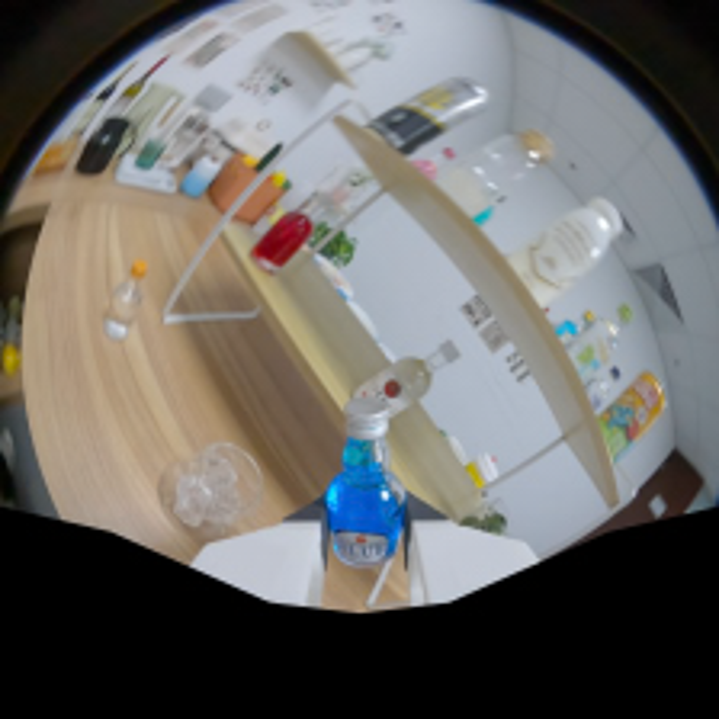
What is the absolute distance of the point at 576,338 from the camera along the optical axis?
0.605ft

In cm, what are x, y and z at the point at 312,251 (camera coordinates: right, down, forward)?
(-7.6, -17.8, 42.8)

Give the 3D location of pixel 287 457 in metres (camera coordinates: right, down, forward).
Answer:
(-0.098, 0.131, 0.358)

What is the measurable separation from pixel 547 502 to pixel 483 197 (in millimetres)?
2625

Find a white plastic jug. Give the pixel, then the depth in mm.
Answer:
(576,242), 155 mm

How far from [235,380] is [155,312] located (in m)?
0.153

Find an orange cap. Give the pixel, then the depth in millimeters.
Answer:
[139,268], 197 millimeters

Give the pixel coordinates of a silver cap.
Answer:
[367, 422]

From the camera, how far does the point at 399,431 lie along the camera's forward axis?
0.949 feet

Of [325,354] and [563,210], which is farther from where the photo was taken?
[563,210]

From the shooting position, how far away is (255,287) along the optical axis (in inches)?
9.56

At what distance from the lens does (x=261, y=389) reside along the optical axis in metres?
0.399

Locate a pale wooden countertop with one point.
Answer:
[97,338]

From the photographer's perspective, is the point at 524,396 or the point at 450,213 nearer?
the point at 450,213

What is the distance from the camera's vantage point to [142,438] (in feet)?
0.676

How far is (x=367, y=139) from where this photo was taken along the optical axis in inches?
7.29

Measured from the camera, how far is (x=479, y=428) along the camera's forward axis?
1.954 metres

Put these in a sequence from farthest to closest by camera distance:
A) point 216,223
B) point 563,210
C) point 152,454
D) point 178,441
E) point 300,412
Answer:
point 563,210
point 216,223
point 300,412
point 178,441
point 152,454

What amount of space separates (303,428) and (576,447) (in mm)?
394

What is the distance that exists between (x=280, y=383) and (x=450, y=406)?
70.41 inches

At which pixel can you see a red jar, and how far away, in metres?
[284, 239], 0.247 metres

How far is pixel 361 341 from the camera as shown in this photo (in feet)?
1.201
